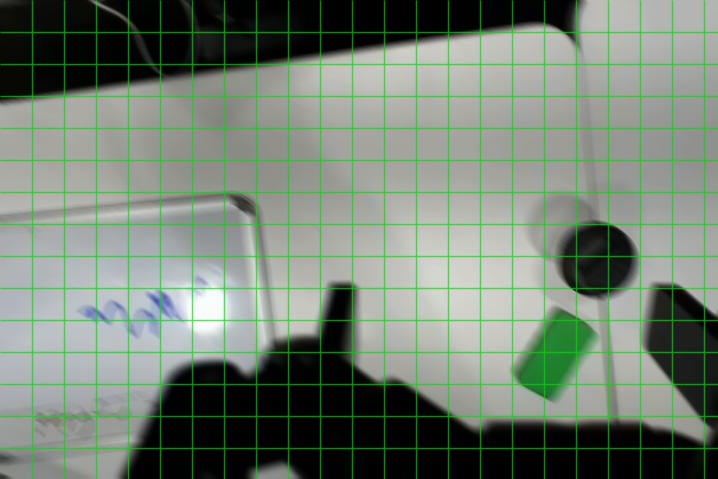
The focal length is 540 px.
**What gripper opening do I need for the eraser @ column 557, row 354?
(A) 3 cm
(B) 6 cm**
B

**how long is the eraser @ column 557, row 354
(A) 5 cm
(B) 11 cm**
B

